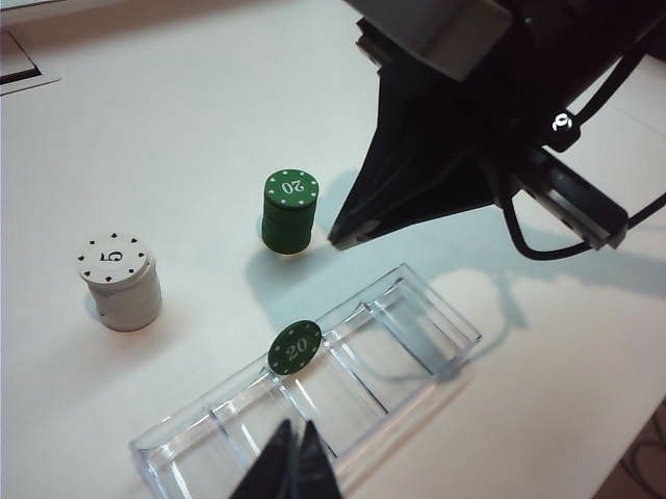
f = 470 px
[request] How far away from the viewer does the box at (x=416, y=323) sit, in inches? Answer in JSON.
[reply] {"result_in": 13.2}
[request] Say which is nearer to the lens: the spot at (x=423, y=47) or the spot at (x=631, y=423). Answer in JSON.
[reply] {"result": "spot at (x=423, y=47)"}
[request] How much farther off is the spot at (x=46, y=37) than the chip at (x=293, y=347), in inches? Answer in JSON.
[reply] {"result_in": 8.4}
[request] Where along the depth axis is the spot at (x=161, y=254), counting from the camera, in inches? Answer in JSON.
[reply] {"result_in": 13.6}
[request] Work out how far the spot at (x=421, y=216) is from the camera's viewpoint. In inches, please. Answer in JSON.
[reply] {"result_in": 9.1}
